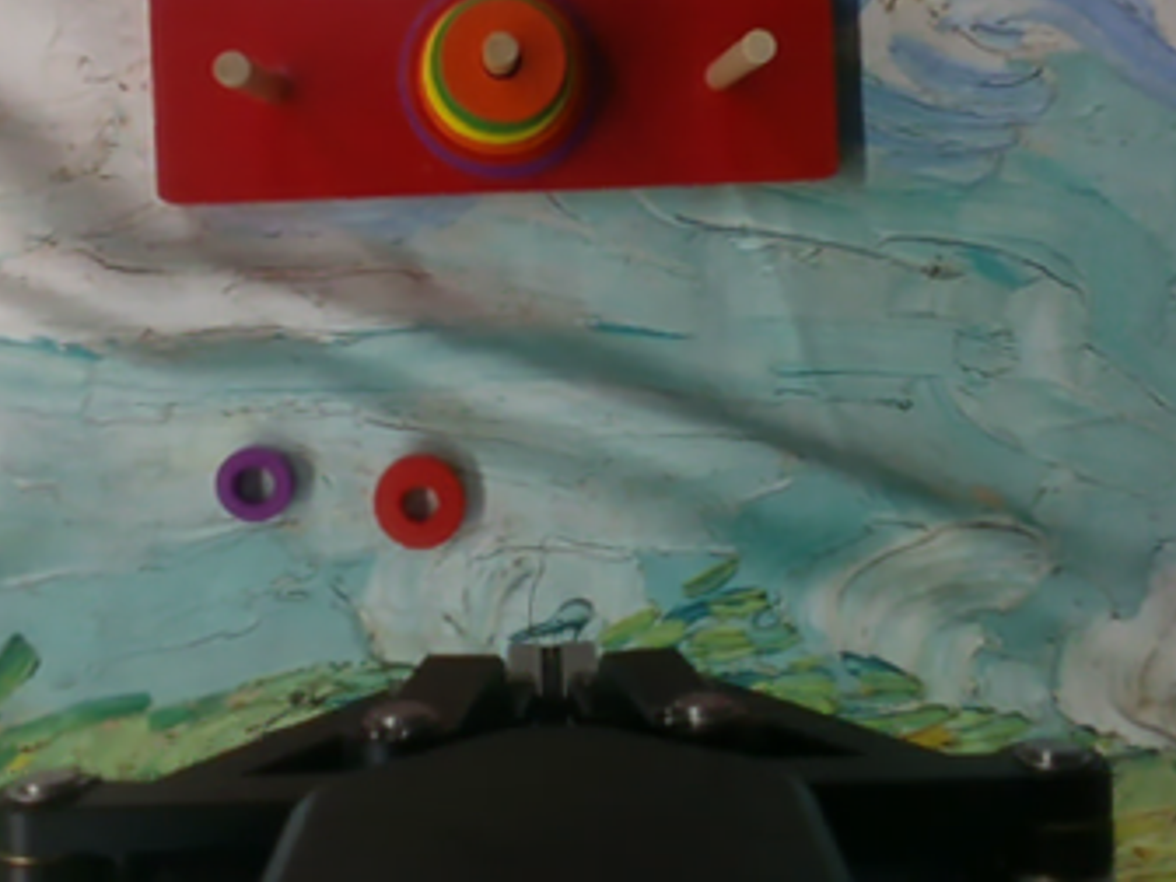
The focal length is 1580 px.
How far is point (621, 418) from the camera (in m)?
0.42
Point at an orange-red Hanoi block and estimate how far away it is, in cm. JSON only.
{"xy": [456, 82], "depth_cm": 37.1}
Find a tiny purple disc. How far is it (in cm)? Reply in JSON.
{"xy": [257, 481], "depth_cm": 41.8}
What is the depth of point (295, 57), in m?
0.41
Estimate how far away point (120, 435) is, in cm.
41.8
